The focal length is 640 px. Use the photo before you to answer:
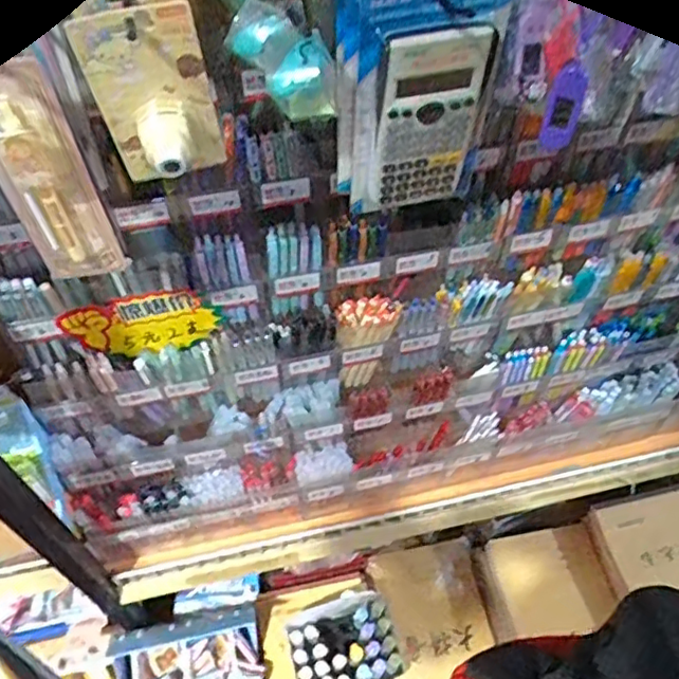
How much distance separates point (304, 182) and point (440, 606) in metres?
0.776

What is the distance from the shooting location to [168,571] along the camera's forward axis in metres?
0.905

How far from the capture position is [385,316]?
74.6 centimetres

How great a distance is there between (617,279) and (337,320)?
355mm

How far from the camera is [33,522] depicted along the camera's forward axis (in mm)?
680

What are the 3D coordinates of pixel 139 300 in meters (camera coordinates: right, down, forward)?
(-0.210, -0.041, 0.674)

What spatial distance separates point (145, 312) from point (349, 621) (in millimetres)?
624

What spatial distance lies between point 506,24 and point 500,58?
21 mm

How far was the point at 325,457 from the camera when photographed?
0.844 m

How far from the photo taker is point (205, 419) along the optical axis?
836 millimetres

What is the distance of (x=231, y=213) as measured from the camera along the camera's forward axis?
2.132 ft

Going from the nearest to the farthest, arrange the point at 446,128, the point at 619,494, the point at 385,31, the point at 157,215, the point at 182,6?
the point at 182,6 < the point at 385,31 < the point at 446,128 < the point at 157,215 < the point at 619,494

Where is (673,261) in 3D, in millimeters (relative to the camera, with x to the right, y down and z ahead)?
(407, -95, 783)

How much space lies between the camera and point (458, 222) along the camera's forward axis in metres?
0.702

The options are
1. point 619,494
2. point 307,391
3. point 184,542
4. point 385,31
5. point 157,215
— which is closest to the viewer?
point 385,31

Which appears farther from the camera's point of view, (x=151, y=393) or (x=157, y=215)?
(x=151, y=393)

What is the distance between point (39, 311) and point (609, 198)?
2.086ft

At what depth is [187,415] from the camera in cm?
81.2

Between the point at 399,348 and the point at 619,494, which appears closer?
the point at 399,348

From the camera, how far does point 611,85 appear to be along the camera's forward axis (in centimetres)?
63.7

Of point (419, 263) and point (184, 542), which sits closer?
point (419, 263)

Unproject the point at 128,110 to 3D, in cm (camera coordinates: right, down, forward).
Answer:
(-13.3, -14.4, 40.5)

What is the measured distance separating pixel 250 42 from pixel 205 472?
1.880ft
